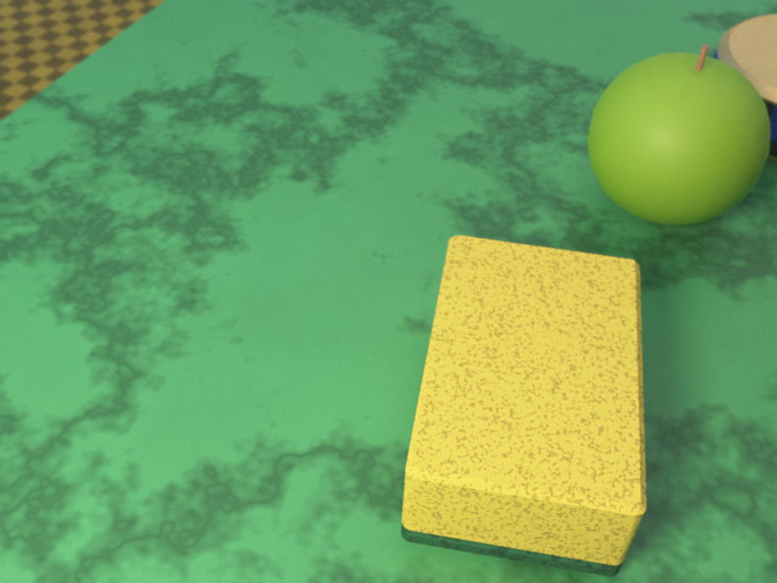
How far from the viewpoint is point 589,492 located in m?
0.25

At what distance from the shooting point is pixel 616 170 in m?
0.36

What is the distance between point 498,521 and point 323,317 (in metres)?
0.11

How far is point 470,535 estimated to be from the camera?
0.882 ft

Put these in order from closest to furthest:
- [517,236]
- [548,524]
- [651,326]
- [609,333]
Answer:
[548,524]
[609,333]
[651,326]
[517,236]

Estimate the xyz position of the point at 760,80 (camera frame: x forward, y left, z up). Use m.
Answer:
(0.403, -0.165, 0.093)

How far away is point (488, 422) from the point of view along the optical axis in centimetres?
26.4

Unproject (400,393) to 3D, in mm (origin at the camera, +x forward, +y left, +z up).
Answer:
(319, -4, -36)

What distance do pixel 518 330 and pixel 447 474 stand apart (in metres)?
0.06

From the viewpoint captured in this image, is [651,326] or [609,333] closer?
[609,333]

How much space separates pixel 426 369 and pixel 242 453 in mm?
70

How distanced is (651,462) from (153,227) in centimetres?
21.5

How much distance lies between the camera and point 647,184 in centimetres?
35.2

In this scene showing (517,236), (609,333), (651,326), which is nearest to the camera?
(609,333)

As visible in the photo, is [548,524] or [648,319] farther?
[648,319]

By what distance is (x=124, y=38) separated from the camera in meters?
0.48

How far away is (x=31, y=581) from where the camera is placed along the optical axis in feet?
0.87

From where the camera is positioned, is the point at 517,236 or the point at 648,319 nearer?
the point at 648,319

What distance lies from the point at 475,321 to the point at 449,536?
0.222 feet

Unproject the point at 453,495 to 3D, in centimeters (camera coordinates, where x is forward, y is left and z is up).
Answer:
(25.5, -1.8, -5.7)

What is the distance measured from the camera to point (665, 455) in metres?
0.30

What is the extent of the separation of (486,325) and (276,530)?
0.09 metres

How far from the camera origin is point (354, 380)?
0.32 meters
